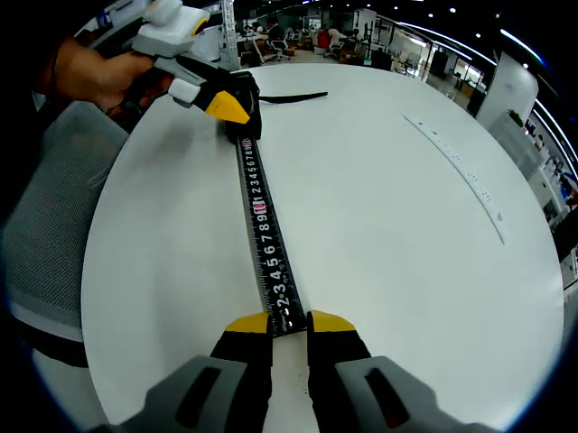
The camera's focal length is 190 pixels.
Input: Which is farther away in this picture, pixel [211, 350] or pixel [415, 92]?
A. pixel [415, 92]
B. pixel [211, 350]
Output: A
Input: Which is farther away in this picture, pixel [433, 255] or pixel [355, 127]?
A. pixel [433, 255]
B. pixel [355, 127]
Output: B
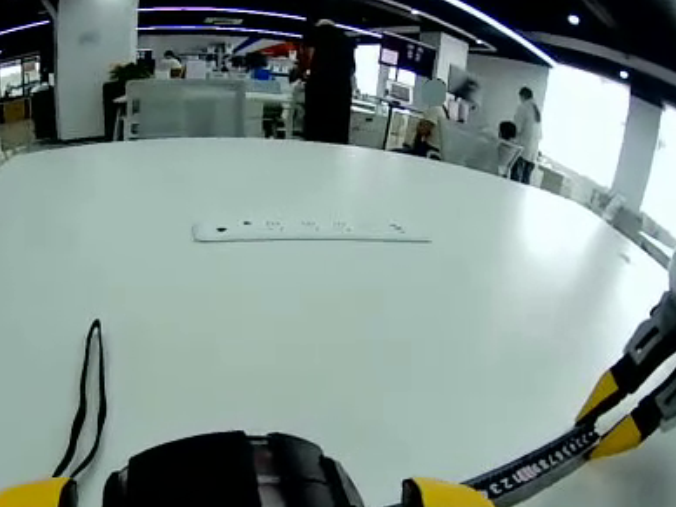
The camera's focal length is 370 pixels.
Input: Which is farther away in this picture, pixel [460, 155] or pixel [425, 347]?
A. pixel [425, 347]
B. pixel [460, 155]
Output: B
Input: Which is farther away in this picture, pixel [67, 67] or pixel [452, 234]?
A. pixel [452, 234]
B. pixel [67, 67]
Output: B
